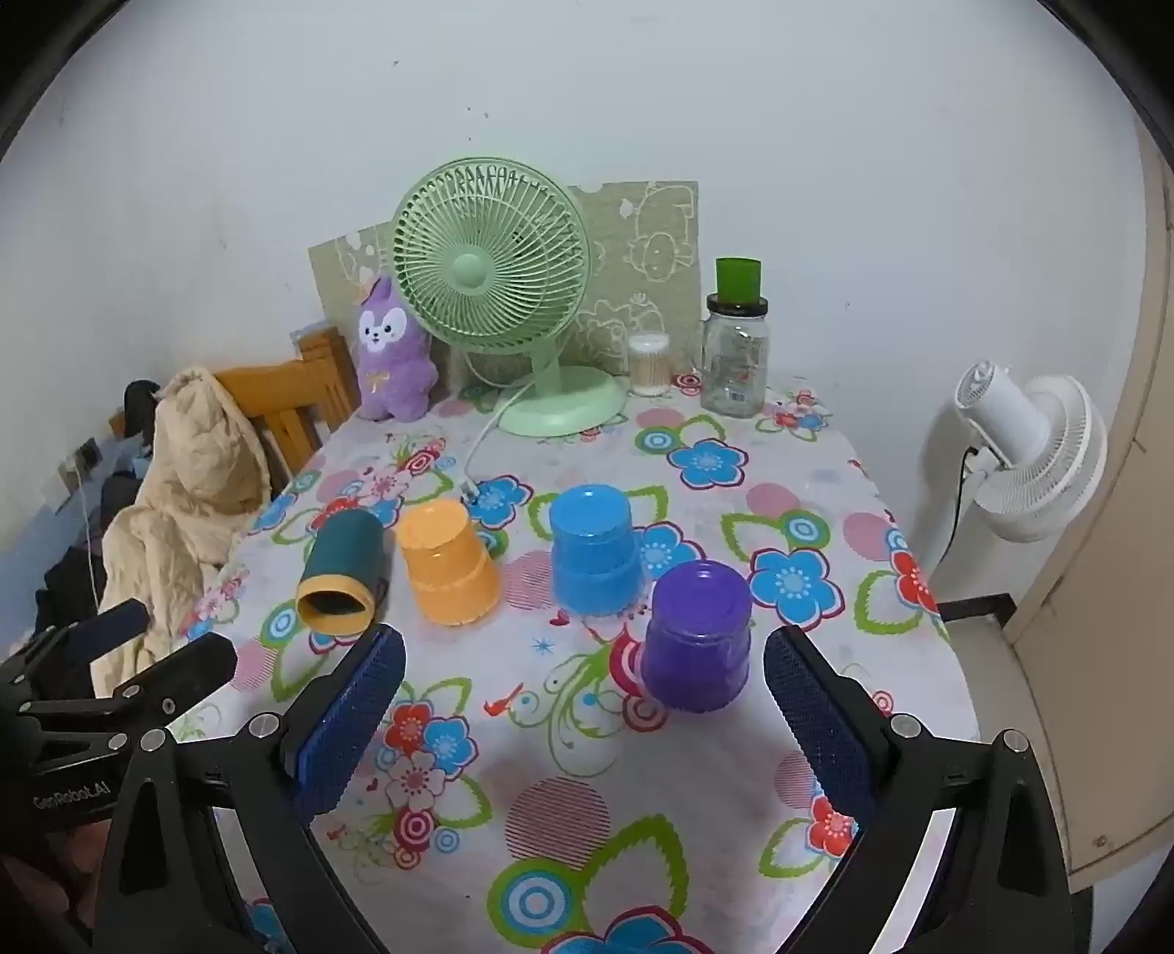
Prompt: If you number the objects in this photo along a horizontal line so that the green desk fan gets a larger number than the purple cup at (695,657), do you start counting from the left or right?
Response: right

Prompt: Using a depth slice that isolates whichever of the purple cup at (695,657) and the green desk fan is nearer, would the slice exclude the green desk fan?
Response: yes

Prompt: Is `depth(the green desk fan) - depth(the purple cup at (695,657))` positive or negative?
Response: positive

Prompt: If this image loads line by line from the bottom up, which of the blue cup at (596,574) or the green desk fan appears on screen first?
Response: the blue cup

